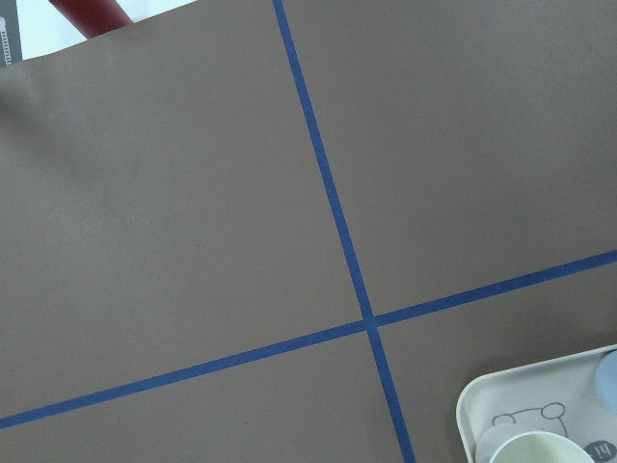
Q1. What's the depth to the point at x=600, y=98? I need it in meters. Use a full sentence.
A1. Along the camera's viewing axis, the point at x=600, y=98 is 0.422 m out.

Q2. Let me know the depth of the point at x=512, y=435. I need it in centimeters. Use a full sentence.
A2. The z-distance from the camera to the point at x=512, y=435 is 34.5 cm.

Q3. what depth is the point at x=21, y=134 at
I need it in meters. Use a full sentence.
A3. The distance between the lens and the point at x=21, y=134 is 0.512 m.

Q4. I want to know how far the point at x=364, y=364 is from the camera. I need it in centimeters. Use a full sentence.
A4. From the viewpoint of this photo, the point at x=364, y=364 is 40.4 cm away.

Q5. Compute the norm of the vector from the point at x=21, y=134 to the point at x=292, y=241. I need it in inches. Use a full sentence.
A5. A straight line from the point at x=21, y=134 to the point at x=292, y=241 would be 13.6 in long.

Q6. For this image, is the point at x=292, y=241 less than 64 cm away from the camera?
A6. yes

